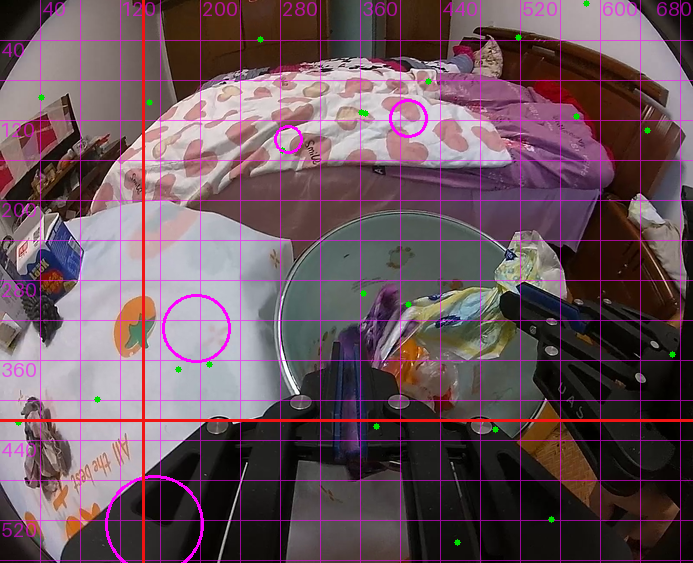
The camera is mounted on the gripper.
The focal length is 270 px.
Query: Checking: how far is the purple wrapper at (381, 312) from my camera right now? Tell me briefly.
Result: Roughly 18.2 centimetres.
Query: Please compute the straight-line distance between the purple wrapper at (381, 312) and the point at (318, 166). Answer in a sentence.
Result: My estimate is 52.7 centimetres.
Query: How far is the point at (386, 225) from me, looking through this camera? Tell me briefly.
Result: Roughly 25.3 centimetres.
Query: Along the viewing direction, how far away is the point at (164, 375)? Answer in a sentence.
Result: It's roughly 13.8 centimetres from the lens.
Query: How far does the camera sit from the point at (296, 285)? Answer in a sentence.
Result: It's roughly 20.7 centimetres from the lens.
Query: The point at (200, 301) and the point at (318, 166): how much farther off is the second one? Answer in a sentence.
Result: The point at (318, 166) is 43.1 centimetres farther back.
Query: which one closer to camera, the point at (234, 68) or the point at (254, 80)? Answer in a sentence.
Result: The point at (254, 80) is in front.
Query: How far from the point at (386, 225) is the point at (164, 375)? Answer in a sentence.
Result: I'd say 22.7 centimetres.
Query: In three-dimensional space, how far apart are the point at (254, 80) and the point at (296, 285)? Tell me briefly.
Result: About 109.4 centimetres.
